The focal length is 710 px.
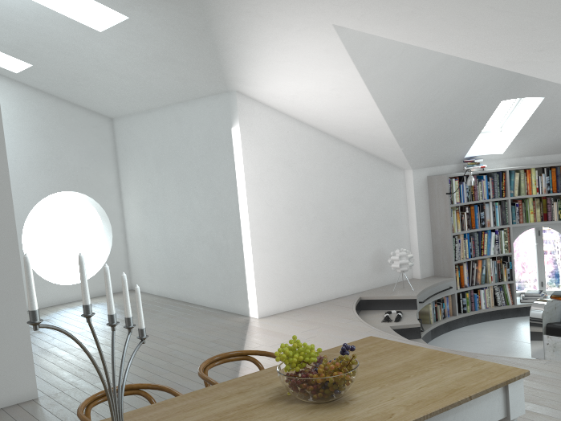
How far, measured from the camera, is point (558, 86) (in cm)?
868

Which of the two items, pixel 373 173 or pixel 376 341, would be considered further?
pixel 373 173

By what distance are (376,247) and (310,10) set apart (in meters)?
4.36

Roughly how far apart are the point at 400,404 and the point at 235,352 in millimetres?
1480

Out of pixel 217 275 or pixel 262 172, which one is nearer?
pixel 262 172

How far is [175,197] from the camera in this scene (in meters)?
9.40

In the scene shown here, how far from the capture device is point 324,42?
616 cm

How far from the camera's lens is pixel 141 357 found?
22.8ft

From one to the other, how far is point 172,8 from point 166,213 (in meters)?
3.96

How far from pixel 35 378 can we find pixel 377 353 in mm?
3497

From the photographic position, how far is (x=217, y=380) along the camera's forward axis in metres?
6.05

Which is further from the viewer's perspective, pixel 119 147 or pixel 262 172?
pixel 119 147

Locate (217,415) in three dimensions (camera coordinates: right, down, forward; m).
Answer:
(-0.27, 0.88, 3.02)

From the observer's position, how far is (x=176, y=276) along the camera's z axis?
9.64 meters

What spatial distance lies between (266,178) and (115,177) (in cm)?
337

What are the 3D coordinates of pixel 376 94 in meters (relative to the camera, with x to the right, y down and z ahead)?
(0.95, -1.16, 7.19)

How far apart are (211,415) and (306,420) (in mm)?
428

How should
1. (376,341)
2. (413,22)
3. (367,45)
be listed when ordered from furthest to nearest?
(367,45), (413,22), (376,341)

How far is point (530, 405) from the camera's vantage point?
194 inches

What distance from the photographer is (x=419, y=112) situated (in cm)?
803

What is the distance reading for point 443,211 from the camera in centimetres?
956

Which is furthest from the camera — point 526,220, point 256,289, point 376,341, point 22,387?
point 526,220

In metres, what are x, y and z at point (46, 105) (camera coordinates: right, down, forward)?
(-3.34, -1.49, 10.03)
